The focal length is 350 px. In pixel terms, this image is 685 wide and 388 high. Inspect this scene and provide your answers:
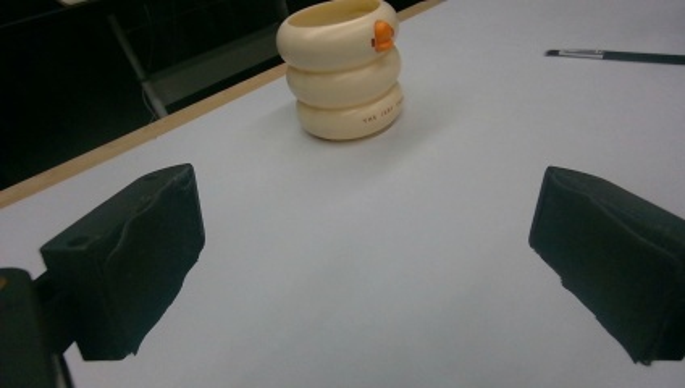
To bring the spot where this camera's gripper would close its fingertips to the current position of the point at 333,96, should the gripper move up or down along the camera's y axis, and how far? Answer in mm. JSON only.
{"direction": "up", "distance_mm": 82}

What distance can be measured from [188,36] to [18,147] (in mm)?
839

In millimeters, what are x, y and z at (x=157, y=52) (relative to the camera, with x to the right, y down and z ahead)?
(-830, -636, 1562)

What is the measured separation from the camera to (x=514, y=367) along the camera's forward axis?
154mm

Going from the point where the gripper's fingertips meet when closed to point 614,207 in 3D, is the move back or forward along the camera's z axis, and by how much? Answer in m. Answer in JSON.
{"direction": "back", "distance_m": 0.048}

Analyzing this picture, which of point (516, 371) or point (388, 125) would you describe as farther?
point (388, 125)

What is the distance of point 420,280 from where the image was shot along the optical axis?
0.196 m

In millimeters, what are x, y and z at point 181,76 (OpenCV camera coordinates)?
(-738, -540, 1603)

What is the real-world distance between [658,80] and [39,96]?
184.1 centimetres

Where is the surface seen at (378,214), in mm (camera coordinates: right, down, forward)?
(25, 14, 242)

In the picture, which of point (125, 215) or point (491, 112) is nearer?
point (125, 215)

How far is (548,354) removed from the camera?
6.14 inches

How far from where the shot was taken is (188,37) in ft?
5.424

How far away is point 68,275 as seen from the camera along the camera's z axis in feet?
0.190

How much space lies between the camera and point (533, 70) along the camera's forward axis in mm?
363

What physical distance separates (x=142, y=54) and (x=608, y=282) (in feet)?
6.013

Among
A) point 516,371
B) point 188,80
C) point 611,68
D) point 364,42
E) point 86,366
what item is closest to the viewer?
point 516,371

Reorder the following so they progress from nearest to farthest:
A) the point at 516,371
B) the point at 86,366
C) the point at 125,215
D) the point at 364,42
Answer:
the point at 125,215 → the point at 516,371 → the point at 86,366 → the point at 364,42

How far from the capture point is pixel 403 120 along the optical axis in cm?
33.2

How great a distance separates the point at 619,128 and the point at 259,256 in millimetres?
286

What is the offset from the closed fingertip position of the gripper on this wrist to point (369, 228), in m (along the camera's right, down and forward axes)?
(0.008, 0.021, 0.122)

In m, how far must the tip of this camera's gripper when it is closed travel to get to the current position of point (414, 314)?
0.097

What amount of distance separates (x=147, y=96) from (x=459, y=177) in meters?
1.627

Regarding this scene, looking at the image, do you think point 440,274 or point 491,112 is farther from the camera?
point 491,112

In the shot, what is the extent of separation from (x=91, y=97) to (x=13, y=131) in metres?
0.300

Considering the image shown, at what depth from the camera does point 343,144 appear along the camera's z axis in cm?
31.8

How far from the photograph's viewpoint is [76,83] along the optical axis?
1410mm
